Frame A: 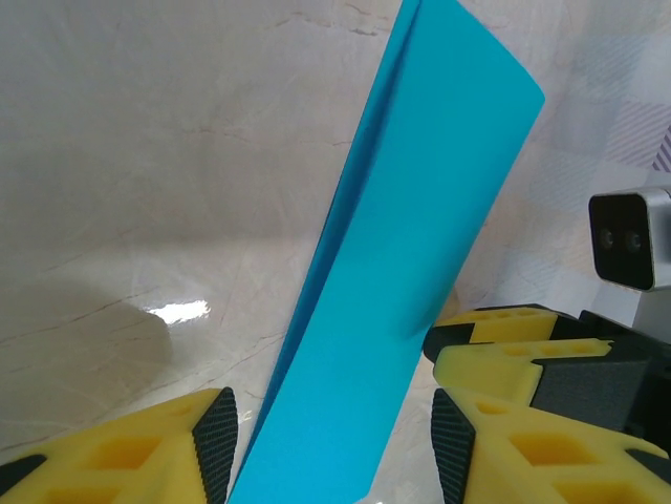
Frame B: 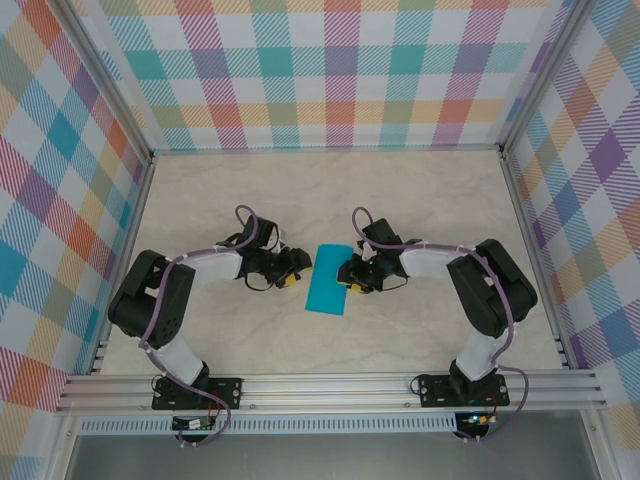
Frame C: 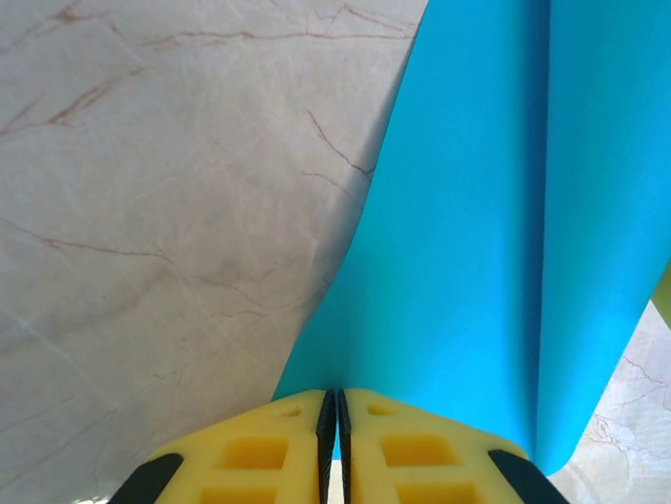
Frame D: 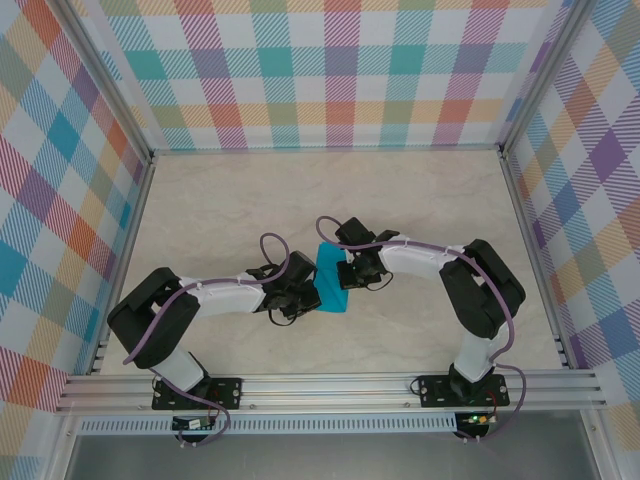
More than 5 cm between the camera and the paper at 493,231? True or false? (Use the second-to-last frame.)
true

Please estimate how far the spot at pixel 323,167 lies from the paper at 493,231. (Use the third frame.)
about 4.5 cm

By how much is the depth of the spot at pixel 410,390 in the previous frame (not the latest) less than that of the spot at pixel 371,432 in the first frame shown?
9.3 cm

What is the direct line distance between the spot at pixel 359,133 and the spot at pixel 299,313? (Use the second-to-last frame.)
about 3.6 cm

